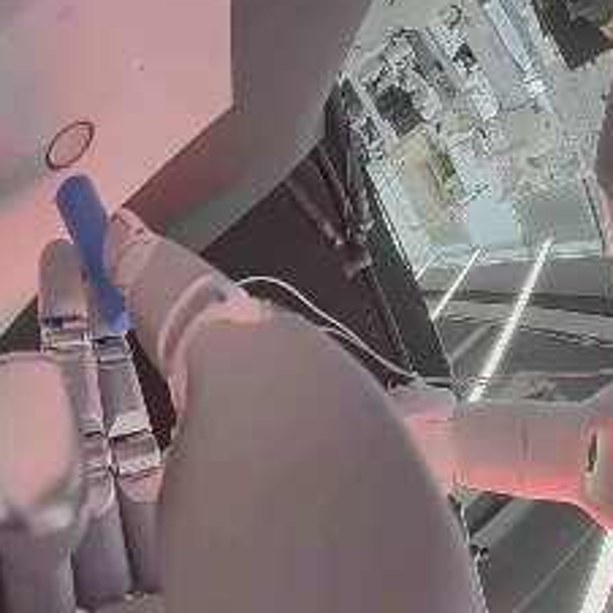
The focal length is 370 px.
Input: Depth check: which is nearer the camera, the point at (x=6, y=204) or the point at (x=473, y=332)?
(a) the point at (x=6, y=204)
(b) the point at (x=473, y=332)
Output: a
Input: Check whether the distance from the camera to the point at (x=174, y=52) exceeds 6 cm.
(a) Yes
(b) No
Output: a
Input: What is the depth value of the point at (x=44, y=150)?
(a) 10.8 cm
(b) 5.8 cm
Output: a
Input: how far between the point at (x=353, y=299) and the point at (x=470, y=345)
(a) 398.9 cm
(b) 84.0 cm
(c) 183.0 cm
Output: a
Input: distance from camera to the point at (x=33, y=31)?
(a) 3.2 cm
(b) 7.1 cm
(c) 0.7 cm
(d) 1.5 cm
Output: b
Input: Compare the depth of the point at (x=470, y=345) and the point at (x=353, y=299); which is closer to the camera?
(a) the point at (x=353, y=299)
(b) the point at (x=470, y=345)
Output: a
